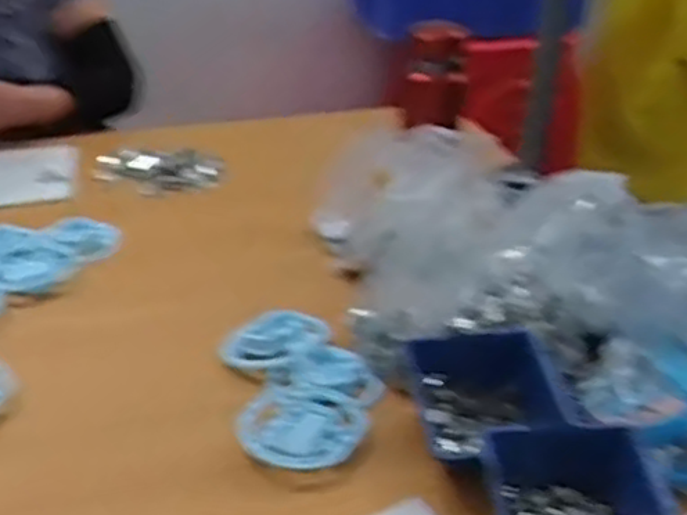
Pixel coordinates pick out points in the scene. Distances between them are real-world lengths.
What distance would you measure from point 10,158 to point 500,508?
872 mm

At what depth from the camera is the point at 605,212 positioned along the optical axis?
847 millimetres

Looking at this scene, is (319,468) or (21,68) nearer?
(319,468)

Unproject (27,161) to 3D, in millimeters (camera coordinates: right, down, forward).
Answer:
(-432, -129, 1200)

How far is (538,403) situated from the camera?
0.734 meters

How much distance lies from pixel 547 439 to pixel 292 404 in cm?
22.1

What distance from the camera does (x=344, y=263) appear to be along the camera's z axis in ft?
3.087

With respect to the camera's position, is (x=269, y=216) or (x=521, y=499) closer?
(x=521, y=499)

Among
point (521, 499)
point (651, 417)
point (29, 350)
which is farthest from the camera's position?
point (29, 350)

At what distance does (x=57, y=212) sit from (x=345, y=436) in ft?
1.852

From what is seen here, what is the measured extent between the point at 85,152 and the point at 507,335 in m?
0.722

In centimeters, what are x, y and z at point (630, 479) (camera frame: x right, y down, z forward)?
(21.4, 16.6, 64.1)

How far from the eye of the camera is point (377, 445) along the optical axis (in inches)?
28.24

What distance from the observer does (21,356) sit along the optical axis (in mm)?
831

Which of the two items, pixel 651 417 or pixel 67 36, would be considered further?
pixel 67 36

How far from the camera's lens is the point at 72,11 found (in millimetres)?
1366

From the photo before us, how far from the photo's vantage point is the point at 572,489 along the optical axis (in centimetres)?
65.8

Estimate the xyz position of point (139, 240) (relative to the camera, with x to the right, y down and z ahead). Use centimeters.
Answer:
(-24.5, -1.9, 104.8)

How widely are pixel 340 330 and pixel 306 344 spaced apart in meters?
0.050

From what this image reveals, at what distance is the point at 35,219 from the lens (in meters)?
1.082

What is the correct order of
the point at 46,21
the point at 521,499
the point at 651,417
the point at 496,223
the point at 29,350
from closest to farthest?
the point at 521,499 < the point at 651,417 < the point at 29,350 < the point at 496,223 < the point at 46,21

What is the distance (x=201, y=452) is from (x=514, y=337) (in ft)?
0.934

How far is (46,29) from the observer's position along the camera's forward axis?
4.540 ft
